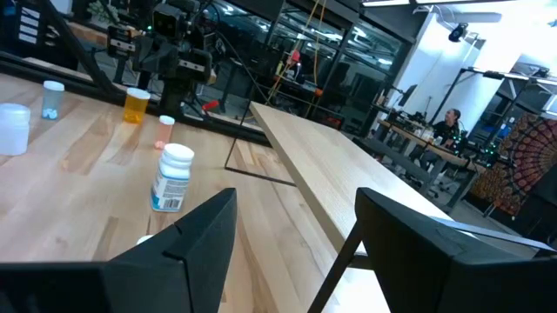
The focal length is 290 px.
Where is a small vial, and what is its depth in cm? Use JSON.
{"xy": [167, 121], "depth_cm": 53.1}
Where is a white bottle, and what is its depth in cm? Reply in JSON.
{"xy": [169, 188], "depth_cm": 36.4}
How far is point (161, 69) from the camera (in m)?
0.506
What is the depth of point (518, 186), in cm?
340.9
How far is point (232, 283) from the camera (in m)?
0.314
